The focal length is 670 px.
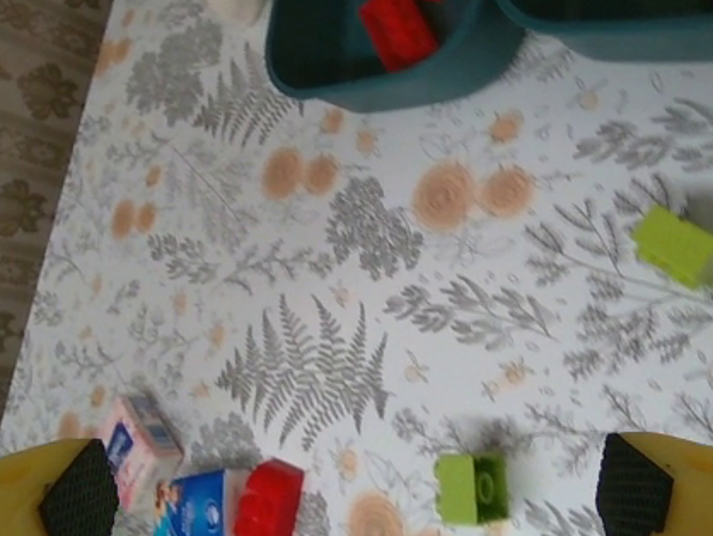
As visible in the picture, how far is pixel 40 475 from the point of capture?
0.079m

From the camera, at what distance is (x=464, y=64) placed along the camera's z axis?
0.348 metres

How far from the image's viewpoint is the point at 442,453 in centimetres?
36.7

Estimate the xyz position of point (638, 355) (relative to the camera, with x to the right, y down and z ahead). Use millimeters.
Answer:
(129, 40, 309)

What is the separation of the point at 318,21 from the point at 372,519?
0.323m

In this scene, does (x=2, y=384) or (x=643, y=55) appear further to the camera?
(x=2, y=384)

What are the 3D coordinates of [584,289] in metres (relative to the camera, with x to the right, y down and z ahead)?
(0.112, 0.010, 0.331)

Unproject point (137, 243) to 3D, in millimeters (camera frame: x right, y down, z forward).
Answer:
(-199, -23, 603)

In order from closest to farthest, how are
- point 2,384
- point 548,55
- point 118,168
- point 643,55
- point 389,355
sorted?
1. point 643,55
2. point 548,55
3. point 389,355
4. point 118,168
5. point 2,384

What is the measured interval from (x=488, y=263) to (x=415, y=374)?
76mm

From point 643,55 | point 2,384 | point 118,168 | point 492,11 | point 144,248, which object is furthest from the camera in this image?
point 2,384

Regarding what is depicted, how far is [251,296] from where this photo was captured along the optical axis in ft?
1.607

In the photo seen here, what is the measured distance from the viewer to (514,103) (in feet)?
1.228

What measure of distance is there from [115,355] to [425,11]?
1.294 feet

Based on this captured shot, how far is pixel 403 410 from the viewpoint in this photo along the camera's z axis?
387 mm

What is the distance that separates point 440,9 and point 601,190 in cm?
16.4

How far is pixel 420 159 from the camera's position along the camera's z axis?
410 millimetres

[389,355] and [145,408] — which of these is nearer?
[389,355]

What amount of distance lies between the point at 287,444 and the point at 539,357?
7.22 inches

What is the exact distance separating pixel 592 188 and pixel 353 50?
0.679 ft

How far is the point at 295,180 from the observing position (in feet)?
1.576

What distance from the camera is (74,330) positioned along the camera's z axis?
2.130 ft

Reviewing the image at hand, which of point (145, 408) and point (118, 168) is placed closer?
point (145, 408)
